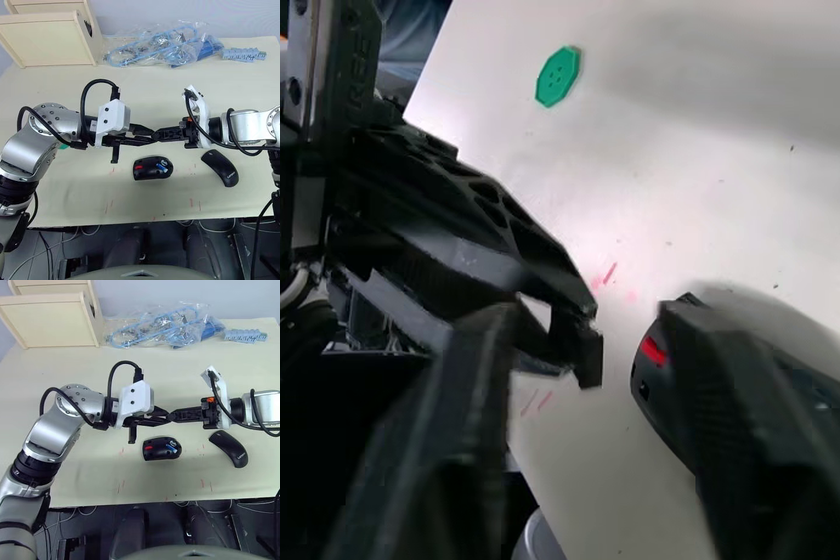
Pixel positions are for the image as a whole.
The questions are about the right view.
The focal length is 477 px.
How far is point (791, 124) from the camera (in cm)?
20.8
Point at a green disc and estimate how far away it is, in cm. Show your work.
Position in the image: (555, 75)
Edges: (541, 105), (574, 47)
Span in the image = √((574 − 541)² + (105 − 47)²) = 67 px
True span ≈ 4.7 cm
Distance from the camera = focal length × true span ÷ span in the image = 477 × 4.7 ÷ 67 = 33.5 cm
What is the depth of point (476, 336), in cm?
7.7
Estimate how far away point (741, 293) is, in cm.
20.9
